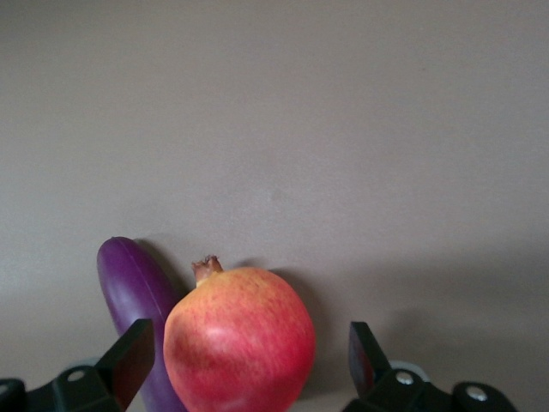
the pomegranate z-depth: 14 centimetres.
